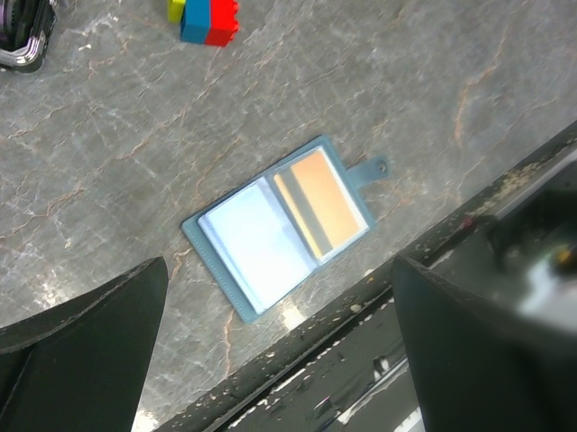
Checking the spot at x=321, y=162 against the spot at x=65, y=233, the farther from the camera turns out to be the spot at x=321, y=162.
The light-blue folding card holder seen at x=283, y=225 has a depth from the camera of 34.2 cm.
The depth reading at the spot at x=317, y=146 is 36.1 cm.
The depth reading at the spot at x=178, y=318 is 31.4 cm.
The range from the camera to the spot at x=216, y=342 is 32.6 cm.
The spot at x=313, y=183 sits 35.6 cm from the camera.
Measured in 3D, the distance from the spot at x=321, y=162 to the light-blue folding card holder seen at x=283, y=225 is 7.0 cm.
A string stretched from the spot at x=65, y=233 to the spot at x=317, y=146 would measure 21.9 cm.
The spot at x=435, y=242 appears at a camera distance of 43.6 cm.
